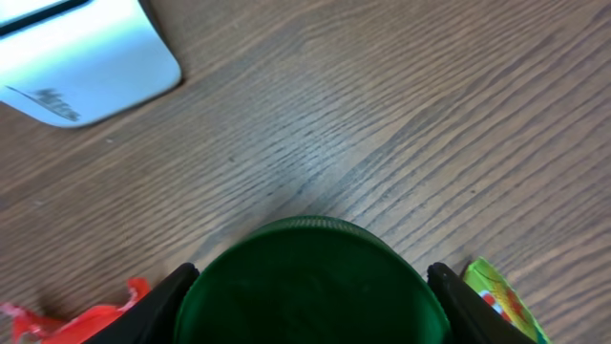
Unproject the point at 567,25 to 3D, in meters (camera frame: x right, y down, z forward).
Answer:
(0.183, -0.104, 0.216)

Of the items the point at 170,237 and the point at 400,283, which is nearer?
the point at 400,283

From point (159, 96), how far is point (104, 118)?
4.0 cm

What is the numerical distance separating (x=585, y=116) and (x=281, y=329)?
0.249 m

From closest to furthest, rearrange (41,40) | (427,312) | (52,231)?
1. (427,312)
2. (41,40)
3. (52,231)

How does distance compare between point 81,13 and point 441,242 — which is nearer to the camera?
point 81,13

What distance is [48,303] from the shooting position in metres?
0.195

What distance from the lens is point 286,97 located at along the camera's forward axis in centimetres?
21.0

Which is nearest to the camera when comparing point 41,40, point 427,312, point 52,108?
point 427,312

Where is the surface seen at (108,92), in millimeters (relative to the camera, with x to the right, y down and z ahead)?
(-119, -48, 184)

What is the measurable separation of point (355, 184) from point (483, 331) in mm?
138

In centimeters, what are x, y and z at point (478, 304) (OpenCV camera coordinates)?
(4.1, 3.1, 7.3)

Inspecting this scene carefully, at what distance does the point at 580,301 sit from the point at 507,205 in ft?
0.241

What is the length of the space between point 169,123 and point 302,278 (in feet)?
0.564

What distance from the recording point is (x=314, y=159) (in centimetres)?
20.5

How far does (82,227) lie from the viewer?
0.656 feet

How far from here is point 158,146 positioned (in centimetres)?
20.6

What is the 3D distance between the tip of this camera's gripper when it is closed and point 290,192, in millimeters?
110

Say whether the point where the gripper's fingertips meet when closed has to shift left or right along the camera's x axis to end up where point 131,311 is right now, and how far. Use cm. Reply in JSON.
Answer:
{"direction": "left", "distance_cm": 3.7}

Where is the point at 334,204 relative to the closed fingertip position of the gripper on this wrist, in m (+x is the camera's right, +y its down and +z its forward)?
(0.019, -0.013, 0.106)

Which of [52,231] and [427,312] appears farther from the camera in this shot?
[52,231]

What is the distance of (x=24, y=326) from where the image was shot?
0.550ft

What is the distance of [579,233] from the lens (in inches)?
7.85

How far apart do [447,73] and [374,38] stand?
0.055 metres

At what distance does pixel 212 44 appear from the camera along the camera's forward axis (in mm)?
214

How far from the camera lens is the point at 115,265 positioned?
0.647 ft

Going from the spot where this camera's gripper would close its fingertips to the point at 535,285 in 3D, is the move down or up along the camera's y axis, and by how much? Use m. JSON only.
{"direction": "down", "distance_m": 0.038}
